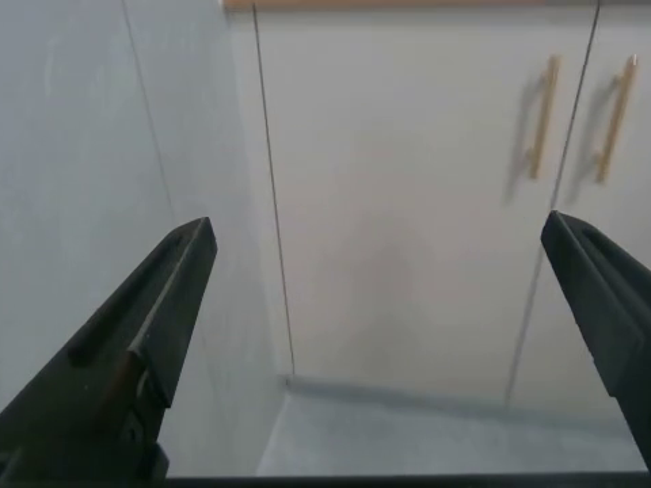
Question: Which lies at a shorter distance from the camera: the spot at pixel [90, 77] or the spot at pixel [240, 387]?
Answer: The spot at pixel [90, 77]

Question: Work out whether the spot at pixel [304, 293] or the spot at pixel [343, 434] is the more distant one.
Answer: The spot at pixel [343, 434]

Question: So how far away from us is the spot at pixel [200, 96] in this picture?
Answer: 47.0 centimetres

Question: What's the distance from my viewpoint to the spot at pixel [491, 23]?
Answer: 47.4 centimetres

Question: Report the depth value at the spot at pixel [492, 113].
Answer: 52.2 centimetres

